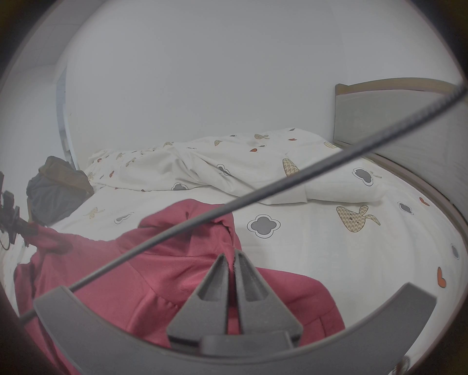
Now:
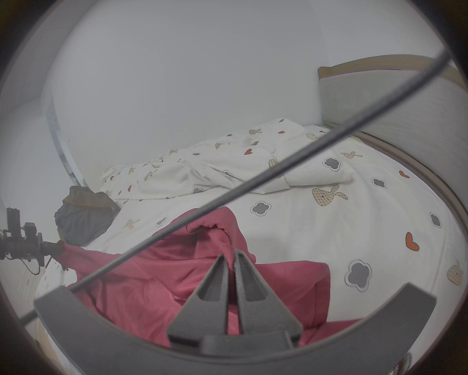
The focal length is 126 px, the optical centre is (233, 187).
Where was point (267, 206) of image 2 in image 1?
[273, 224]
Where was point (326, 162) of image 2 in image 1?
[357, 174]
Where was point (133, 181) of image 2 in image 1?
[117, 167]
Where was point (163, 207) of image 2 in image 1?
[133, 201]
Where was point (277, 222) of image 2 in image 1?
[290, 252]
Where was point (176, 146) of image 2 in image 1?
[173, 139]
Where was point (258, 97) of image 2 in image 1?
[270, 102]
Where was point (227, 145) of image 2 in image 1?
[227, 143]
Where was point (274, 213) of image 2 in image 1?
[285, 236]
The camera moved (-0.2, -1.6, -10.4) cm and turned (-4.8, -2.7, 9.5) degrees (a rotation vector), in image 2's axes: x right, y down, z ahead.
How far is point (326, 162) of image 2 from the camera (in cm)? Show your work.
Match in image 1: (357, 174)
Lens distortion: too large to triangulate
Estimated depth ~ 25.9 cm
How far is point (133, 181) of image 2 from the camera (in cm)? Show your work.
Match in image 1: (117, 167)
Lens distortion: too large to triangulate
Estimated depth ~ 68.4 cm
